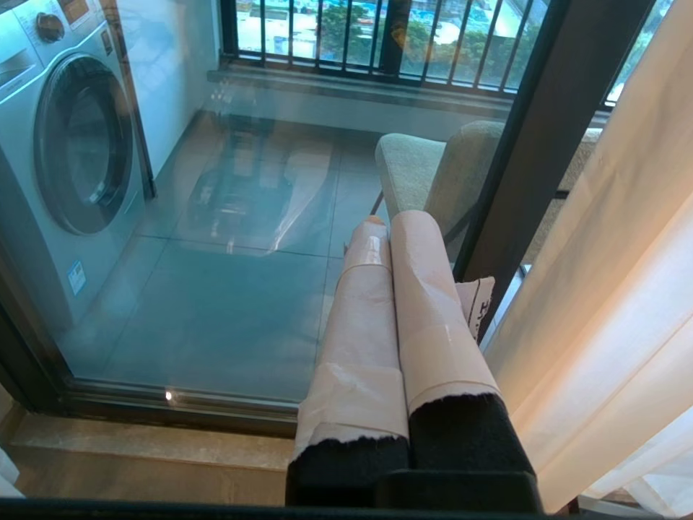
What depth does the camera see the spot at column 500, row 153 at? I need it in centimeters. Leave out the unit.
92.0
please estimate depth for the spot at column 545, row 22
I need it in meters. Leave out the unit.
0.775
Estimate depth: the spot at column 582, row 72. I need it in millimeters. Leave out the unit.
804
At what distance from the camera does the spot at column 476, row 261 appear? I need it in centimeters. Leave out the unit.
106.9
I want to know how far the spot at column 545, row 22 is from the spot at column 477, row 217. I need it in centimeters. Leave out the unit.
39.5
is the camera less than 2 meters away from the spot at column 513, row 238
yes
